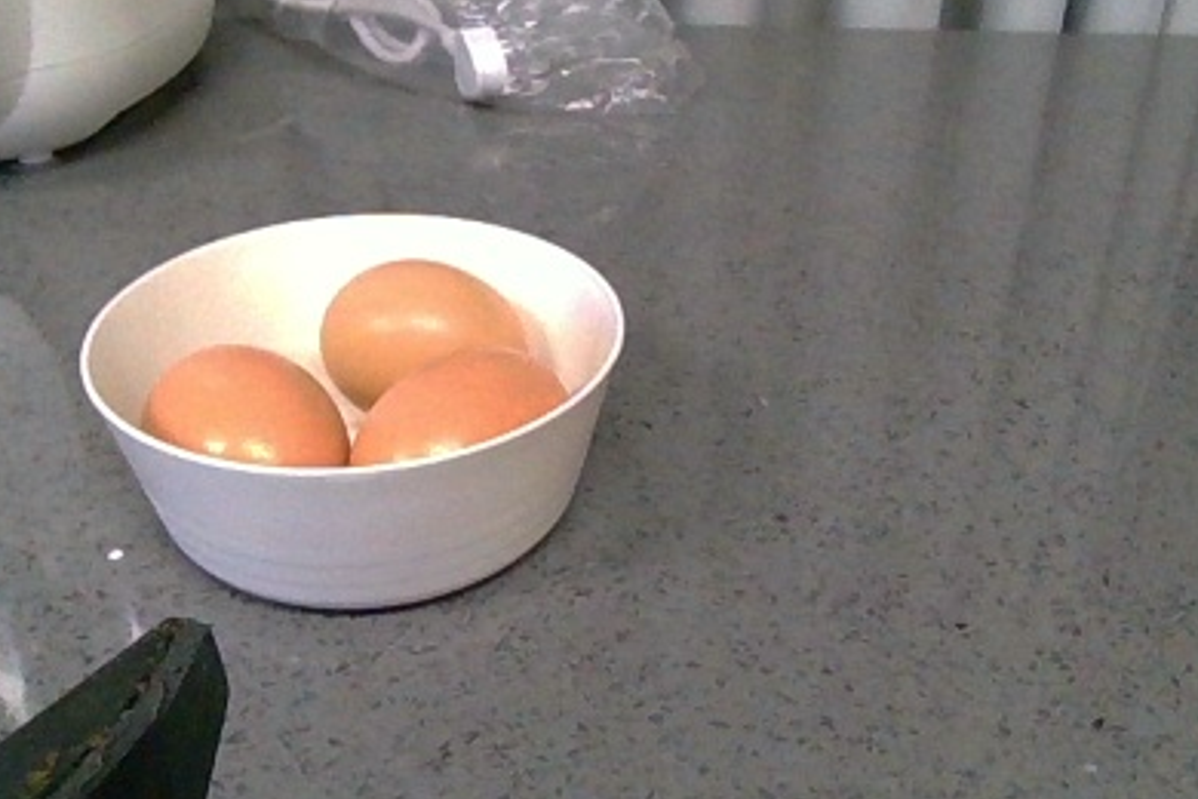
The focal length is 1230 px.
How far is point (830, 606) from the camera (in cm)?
26.4
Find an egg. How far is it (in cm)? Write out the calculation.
Position in the image: (238, 401)
Endpoints: (153, 388), (341, 419)
Size in pixels = √((341 - 153)² + (419 - 388)²) = 191 px
True size ≈ 4.1 cm
Depth = focal length × true size / size in pixels = 1230 × 4.1 / 191 = 26.4 cm
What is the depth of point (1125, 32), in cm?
68.3
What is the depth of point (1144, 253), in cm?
42.6
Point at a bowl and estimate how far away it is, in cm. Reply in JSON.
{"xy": [416, 530], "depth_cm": 23.9}
